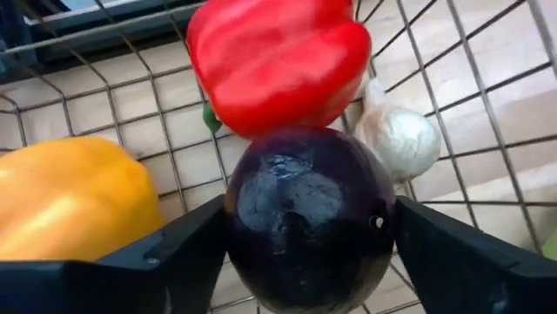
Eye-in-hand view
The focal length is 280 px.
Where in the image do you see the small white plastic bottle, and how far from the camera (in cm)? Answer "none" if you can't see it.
none
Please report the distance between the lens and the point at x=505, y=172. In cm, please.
The image puts the point at x=505, y=172 at a depth of 19 centimeters.
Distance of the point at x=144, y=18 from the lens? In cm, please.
From the look of it, the point at x=144, y=18 is 15 centimeters from the camera.
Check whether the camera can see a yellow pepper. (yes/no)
yes
